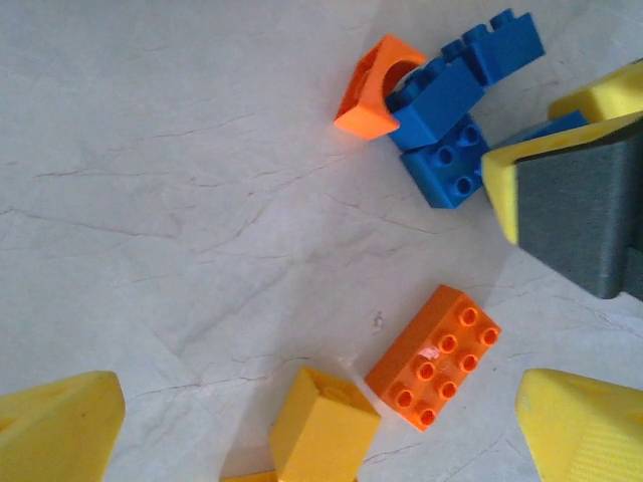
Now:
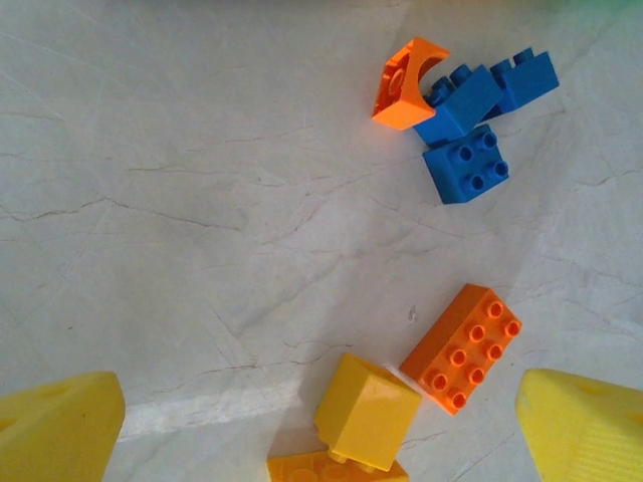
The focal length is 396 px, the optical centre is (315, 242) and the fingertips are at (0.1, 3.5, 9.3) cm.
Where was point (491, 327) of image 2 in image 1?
[465, 336]
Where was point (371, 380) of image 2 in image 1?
[320, 402]
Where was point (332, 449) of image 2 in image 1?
[279, 476]
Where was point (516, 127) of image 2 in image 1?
[499, 102]
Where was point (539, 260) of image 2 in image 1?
[525, 254]
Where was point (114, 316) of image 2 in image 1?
[34, 339]
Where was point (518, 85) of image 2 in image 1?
[497, 54]
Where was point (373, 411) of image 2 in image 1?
[324, 435]
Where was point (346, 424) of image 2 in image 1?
[293, 450]
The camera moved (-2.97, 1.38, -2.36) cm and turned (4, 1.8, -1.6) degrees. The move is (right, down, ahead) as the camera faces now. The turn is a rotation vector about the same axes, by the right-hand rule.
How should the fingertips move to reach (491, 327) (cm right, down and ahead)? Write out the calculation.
In image 1: (465, 336)
Lens distortion: small
Corrected for the turn = (465, 336) rotated by (-4, -1.8, 1.6) degrees = (451, 369)
Shift in y = 369 - 327 = 42 px
Pixels from centre = 369 - 242 = 127 px
Depth = (focal length * move down - pixels from centre * move ahead) / shift = (396 * 1.38 - 127 * (-2.36)) / 42 = (546.48 - (-299.72)) / 42 = 846.2 / 42 = 20.1 cm
Right of the camera = (x - centre x) * depth / focal length = (491 - 315) * 20.1 / 396 = 8.9 cm
Down from the camera = (y - centre y) * depth / focal length = (327 - 242) * 20.1 / 396 = 4.3 cm
From the fingertips = (right, down, depth) - fingertips = (8.9, 4.3, 20.1) - (0.1, 3.5, 9.3) = (8.8, 0.8, 10.8) cm
Would closing now pinch that exact spot? no
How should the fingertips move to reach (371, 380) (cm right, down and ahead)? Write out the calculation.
In image 1: (320, 402)
Lens distortion: small
Corrected for the turn = (320, 402) rotated by (-4, -1.8, 1.6) degrees = (303, 435)
Shift in x = 303 - 371 = -68 px
Pixels from centre = 303 - 315 = -12 px
Depth = (focal length * move right - pixels from centre * move ahead) / shift = (396 * (-2.97) - (-12) * (-2.36)) / (-68) = (-1176.12 - 28.32) / (-68) = -1204.44 / (-68) = 17.7 cm
Right of the camera = (x - centre x) * depth / focal length = (371 - 315) * 17.7 / 396 = 2.5 cm
Down from the camera = (y - centre y) * depth / focal length = (380 - 242) * 17.7 / 396 = 6.2 cm
From the fingertips = (right, down, depth) - fingertips = (2.5, 6.2, 17.7) - (0.1, 3.5, 9.3) = (2.4, 2.7, 8.4) cm
Would closing now pinch that exact spot? no
